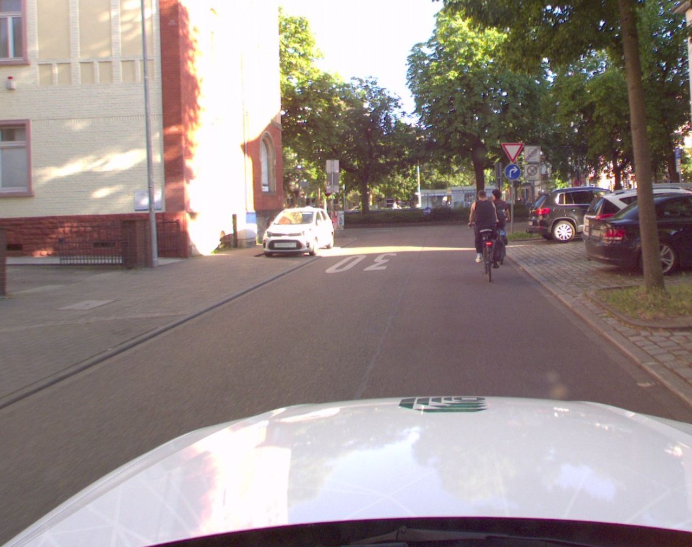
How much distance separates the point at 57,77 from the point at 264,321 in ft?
45.3

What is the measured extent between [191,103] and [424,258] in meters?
9.07

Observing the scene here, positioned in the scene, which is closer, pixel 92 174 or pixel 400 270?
pixel 400 270

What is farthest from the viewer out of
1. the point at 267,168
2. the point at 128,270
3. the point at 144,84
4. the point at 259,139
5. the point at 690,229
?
the point at 267,168

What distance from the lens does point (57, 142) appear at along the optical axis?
17.3 meters

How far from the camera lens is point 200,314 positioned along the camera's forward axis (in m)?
8.72

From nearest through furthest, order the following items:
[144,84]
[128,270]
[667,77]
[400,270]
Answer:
[400,270] < [128,270] < [144,84] < [667,77]

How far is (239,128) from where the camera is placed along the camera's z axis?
69.1ft

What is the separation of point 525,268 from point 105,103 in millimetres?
13521

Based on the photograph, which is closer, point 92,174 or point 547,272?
point 547,272

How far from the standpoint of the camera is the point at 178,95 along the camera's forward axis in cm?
1642

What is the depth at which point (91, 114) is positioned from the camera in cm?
1700

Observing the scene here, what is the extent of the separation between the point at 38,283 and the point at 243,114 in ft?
37.5

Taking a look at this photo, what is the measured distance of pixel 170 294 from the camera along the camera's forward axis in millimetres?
10130

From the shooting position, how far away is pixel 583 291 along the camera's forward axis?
7595mm

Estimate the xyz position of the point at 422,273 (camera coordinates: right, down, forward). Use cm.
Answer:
(165, 0, 1090)

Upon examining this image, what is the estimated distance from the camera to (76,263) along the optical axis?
15178 millimetres

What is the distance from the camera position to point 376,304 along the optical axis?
7982 mm

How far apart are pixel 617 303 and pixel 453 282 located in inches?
141

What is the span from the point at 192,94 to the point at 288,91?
1134 cm

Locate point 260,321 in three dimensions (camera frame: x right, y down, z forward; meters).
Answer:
(-1.08, 0.61, 7.58)

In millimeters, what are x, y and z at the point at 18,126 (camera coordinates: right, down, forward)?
(-9848, -4578, 17609)
